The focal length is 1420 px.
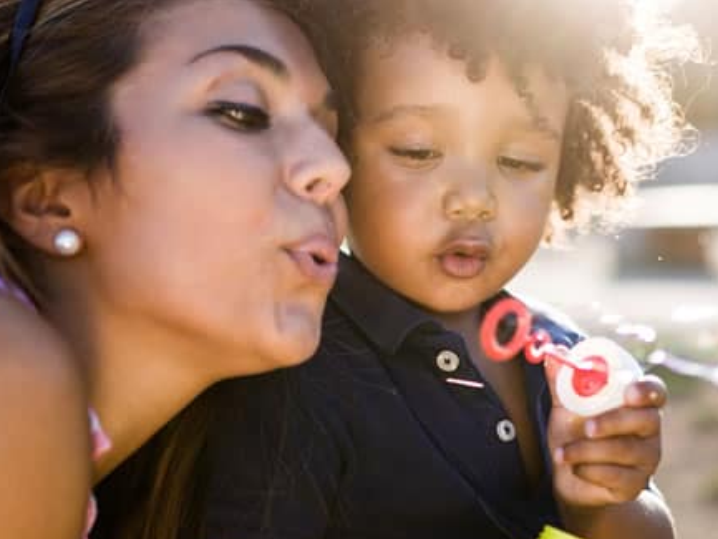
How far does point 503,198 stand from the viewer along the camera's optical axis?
1854 millimetres

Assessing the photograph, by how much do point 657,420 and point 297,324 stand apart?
1.46ft

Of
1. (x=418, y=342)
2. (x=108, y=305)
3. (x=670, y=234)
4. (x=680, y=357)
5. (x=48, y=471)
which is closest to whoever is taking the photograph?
(x=48, y=471)

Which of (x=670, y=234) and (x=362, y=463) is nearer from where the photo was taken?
(x=362, y=463)

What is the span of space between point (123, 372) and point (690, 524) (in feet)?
9.01

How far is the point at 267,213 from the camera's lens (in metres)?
1.51

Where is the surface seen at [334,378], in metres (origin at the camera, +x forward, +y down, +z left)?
(1.79, 0.14, 0.03)

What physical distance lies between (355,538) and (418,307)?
1.06 ft

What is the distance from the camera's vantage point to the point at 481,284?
6.21 ft

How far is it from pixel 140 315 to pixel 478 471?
528mm

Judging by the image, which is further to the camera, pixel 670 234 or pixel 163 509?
pixel 670 234

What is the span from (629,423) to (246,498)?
0.45m

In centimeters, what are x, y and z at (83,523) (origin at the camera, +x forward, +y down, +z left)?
(138, 25, 27)

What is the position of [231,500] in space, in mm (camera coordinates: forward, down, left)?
(1672, 271, 150)

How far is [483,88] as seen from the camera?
1.86 m

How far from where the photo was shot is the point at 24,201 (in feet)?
5.18

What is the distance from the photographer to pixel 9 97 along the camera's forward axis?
1.60 m

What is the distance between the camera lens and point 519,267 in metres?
1.96

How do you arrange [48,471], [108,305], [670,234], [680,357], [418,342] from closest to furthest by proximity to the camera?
1. [48,471]
2. [108,305]
3. [418,342]
4. [680,357]
5. [670,234]

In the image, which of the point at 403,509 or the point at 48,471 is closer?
the point at 48,471

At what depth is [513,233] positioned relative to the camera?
1870 millimetres

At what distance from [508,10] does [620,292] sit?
8220mm

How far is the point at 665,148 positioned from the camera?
2368 mm
